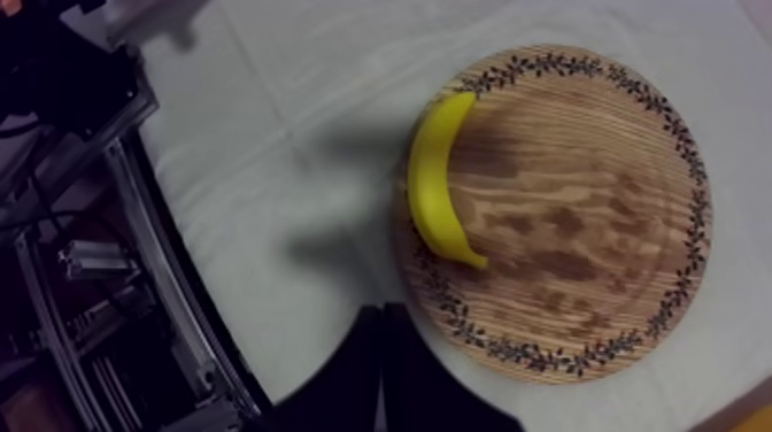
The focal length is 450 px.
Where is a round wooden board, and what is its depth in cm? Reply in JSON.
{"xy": [577, 179], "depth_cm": 37.5}
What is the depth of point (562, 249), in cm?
37.0
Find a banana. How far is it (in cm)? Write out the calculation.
Pixel: (432, 211)
Edge pixels: (438, 103), (450, 258)
Span in the image = sqrt((450 - 438)^2 + (258 - 103)^2) = 155 px
Physical span ≈ 12.8 cm
Distance = focal length * physical span / span in the image = 450 * 12.8 / 155 = 37.2 cm
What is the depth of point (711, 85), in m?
0.38
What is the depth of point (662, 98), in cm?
36.8
